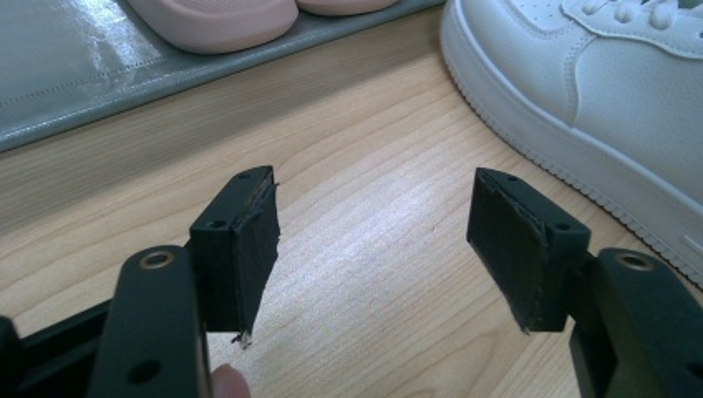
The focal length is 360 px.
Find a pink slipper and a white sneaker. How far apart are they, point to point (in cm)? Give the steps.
Pink slipper: at (208, 27), depth: about 19.5 cm
White sneaker: at (577, 70), depth: about 17.7 cm
Gap in the image plane: about 19.3 cm
Depth gap = 19.5 - 17.7 = 1.8 cm
Distance = sqrt(gap in the image plane^2 + depth gap^2) = sqrt(19.3^2 + 1.8^2) = 19.4 cm
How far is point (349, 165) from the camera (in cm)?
19.6
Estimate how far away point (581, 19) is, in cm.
17.4
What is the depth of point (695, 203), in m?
0.164
